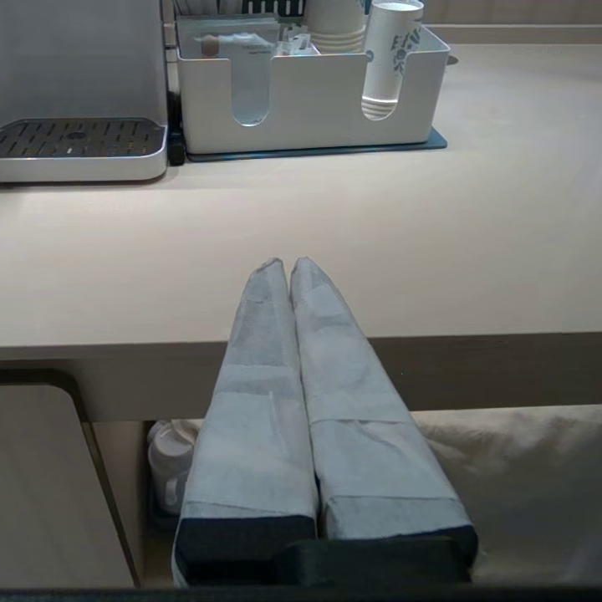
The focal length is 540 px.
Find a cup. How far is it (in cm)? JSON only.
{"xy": [395, 26], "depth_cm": 53.9}
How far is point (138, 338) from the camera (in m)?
0.390
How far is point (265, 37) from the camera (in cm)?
54.1
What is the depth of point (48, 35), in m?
0.541
